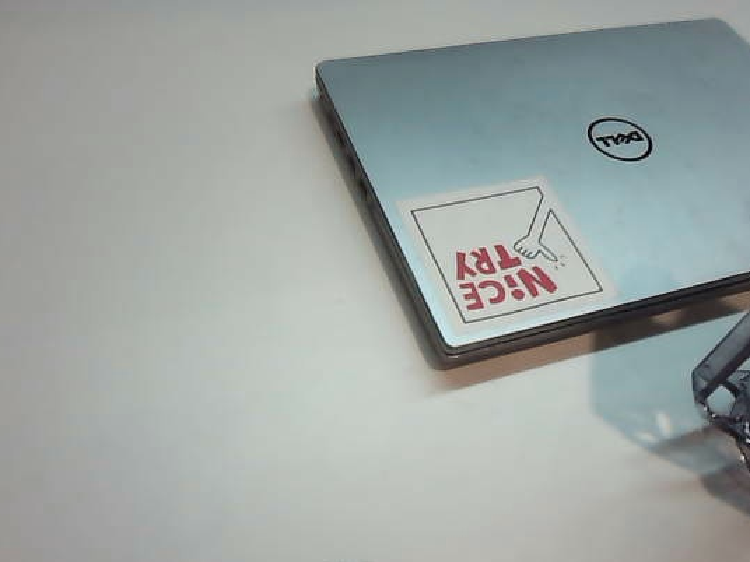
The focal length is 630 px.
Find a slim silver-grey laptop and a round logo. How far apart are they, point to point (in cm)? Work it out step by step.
Slim silver-grey laptop: pixel (561, 185), depth ≈ 36.1 cm
Round logo: pixel (617, 139), depth ≈ 39.0 cm
Offset in the image plane ≈ 5.4 cm
Depth offset = 39.0 - 36.1 = 2.9 cm
Total distance = √(offset in the image plane² + depth offset²) = √(5.4² + 2.9²) = 6.1 cm
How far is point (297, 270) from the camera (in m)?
0.331
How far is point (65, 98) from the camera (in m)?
0.388
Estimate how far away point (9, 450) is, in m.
0.261
